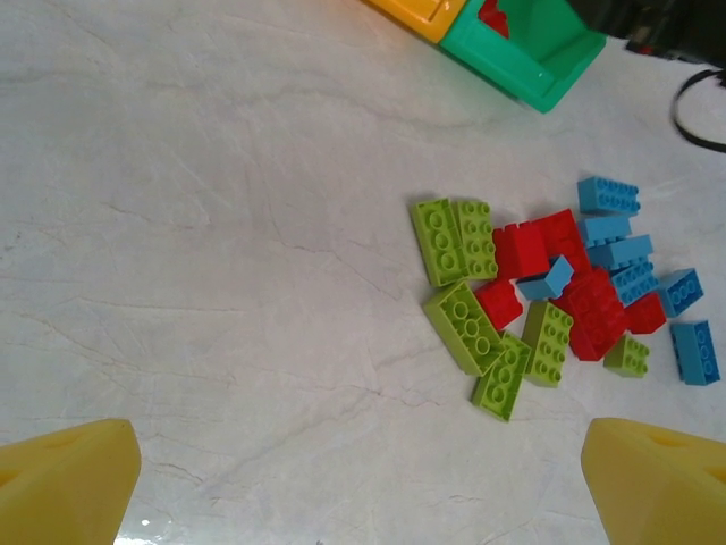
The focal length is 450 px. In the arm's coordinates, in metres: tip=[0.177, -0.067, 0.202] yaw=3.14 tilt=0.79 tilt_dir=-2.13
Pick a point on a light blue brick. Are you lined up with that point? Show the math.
Light blue brick: pixel (604, 198)
Going straight down, the gripper lands at: (204, 391)
Error right in the picture ≈ 0.346 m
Error up in the picture ≈ 0.165 m
Picture right, in the arm's axes = (cos(yaw), sin(yaw)) = (cos(3.14), sin(3.14)) = (-1.000, 0.002)
Picture up, in the arm's axes = (-sin(yaw), cos(yaw)) = (-0.002, -1.000)
Move = error right × picture right + error up × picture up = 0.346 × (-1.000, 0.002) + 0.165 × (-0.002, -1.000) = (-0.346, -0.164) m
Goal = tip + move = (0.177, -0.067) + (-0.346, -0.164) = (-0.169, -0.231) m
Length of the move = √((-0.346)² + (-0.164)²) = 0.383 m
Lined up (within 0.02 m)? 0.383 ≥ 0.02, so no
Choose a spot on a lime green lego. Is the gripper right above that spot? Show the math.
Lime green lego: pixel (548, 326)
Going straight down, the gripper lands at: (204, 391)
Error right in the picture ≈ 0.261 m
Error up in the picture ≈ 0.043 m
Picture right, in the arm's axes = (cos(yaw), sin(yaw)) = (cos(3.14), sin(3.14)) = (-1.000, 0.002)
Picture up, in the arm's axes = (-sin(yaw), cos(yaw)) = (-0.002, -1.000)
Move = error right × picture right + error up × picture up = 0.261 × (-1.000, 0.002) + 0.043 × (-0.002, -1.000) = (-0.261, -0.042) m
Goal = tip + move = (0.177, -0.067) + (-0.261, -0.042) = (-0.084, -0.109) m
Length of the move = √((-0.261)² + (-0.042)²) = 0.264 m
Lined up (within 0.02 m)? 0.264 ≥ 0.02, so no
